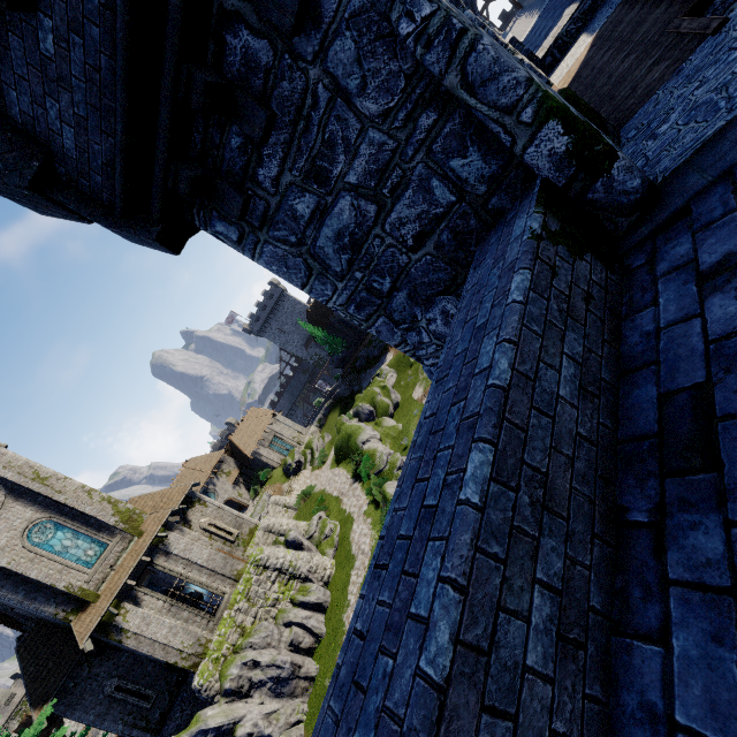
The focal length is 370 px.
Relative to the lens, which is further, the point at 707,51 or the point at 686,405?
the point at 707,51

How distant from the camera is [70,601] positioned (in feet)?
61.4

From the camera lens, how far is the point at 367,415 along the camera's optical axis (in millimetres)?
36938

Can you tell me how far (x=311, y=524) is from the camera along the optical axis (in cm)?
2744

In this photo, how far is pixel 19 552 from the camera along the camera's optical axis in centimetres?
1867

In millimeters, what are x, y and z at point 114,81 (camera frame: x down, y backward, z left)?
(-2828, -3627, 2499)

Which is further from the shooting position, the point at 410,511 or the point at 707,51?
the point at 707,51

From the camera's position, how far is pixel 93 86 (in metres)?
3.71

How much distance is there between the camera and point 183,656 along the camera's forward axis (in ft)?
63.7

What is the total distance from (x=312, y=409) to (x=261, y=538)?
163ft

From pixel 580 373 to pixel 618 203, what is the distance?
2.03 m

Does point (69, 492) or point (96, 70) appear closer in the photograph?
point (96, 70)

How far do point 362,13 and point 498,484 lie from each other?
158 inches

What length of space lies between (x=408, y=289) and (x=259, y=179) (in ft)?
7.44

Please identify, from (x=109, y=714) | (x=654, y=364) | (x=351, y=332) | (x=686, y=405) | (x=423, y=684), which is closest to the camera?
(x=423, y=684)

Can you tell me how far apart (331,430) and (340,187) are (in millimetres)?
47794

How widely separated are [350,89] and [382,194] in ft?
3.32

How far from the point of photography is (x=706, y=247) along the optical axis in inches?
108

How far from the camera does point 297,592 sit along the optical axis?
22.7 metres

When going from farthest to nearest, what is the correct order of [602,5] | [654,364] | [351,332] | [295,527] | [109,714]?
[351,332] → [295,527] → [109,714] → [602,5] → [654,364]

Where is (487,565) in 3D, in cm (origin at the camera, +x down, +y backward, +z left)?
(98, -182, -59)

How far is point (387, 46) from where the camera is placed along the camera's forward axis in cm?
333

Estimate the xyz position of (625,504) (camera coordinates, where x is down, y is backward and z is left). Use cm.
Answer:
(84, -228, -159)
